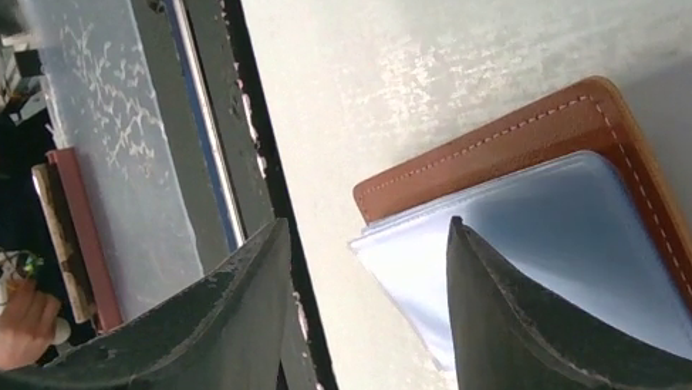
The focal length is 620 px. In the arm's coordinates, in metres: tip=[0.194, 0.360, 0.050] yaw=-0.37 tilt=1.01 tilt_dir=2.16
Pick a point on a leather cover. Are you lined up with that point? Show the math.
Leather cover: at (579, 121)
Spot straight below the gripper: (433, 210)
Gap right in the picture ≈ 0.038 m
Gap up in the picture ≈ 0.034 m
Picture right, in the arm's axes = (cos(yaw), sin(yaw)) = (cos(-0.37), sin(-0.37)) = (0.932, -0.362)
Picture up, in the arm's axes = (-sin(yaw), cos(yaw)) = (0.362, 0.932)
Move = gap right * picture right + gap up * picture up = 0.038 * (0.932, -0.362) + 0.034 * (0.362, 0.932) = (0.048, 0.018) m
Target = tip + move = (0.194, 0.360) + (0.048, 0.018) = (0.242, 0.378) m
Distance to move = sqrt(0.048^2 + 0.018^2) = 0.051 m
Lined up (within 0.02 m)? 0.051 >= 0.02, so no
